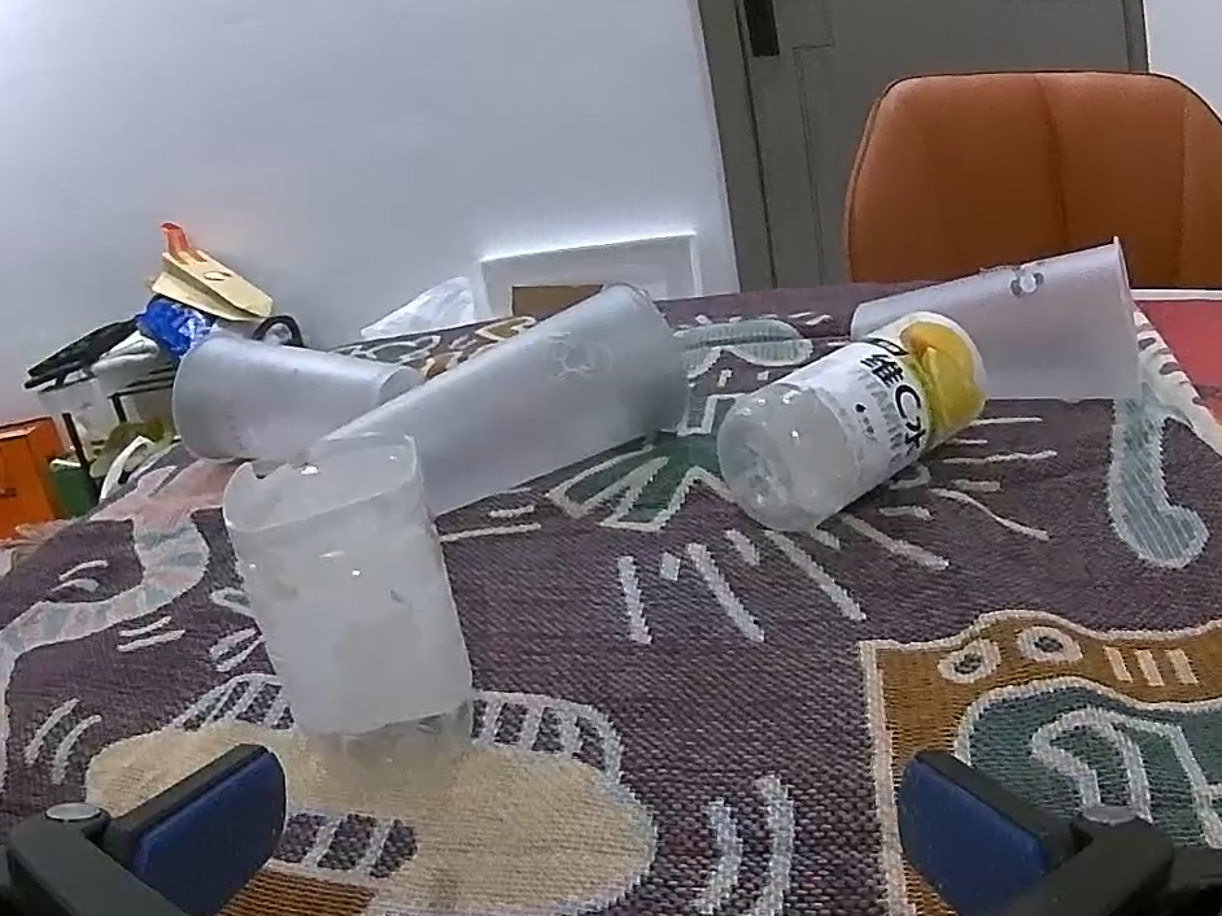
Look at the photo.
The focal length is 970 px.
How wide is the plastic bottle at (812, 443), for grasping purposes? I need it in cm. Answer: 6
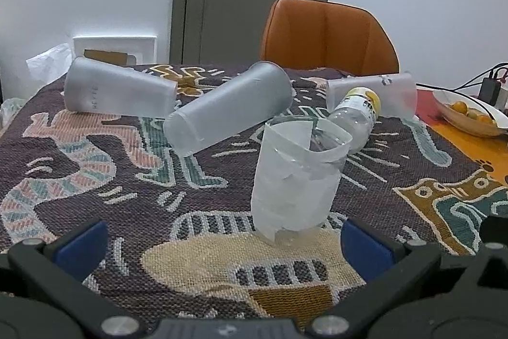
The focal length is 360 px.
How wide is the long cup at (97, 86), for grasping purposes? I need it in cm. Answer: 7
